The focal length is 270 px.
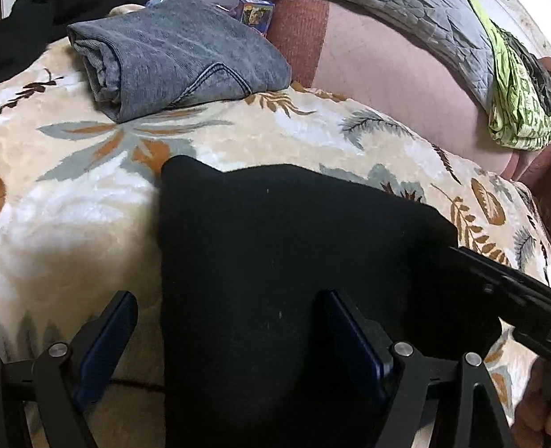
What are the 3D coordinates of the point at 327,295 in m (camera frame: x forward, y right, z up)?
(0.107, 0.022, -0.029)

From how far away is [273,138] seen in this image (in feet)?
0.85

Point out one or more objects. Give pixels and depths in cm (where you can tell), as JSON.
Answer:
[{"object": "black pants", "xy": [280, 265]}, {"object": "bed", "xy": [35, 230], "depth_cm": 11.5}]

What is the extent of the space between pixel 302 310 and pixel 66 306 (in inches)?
4.33

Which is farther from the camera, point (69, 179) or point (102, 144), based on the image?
point (102, 144)

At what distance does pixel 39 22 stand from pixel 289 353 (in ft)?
1.70

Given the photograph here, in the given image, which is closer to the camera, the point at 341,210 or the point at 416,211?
the point at 341,210

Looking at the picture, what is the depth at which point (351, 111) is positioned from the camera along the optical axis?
39.5cm

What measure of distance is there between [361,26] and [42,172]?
0.52 metres

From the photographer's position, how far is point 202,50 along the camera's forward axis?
0.825 ft

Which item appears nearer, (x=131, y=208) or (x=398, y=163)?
(x=131, y=208)

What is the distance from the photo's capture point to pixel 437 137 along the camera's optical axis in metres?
0.51

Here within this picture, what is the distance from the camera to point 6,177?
12.3cm

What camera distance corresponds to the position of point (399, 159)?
335mm

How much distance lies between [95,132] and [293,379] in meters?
0.23

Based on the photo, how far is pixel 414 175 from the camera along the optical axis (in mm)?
324

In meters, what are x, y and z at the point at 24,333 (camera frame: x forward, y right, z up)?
(0.082, -0.119, -0.056)

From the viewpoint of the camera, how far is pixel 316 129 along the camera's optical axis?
307 millimetres
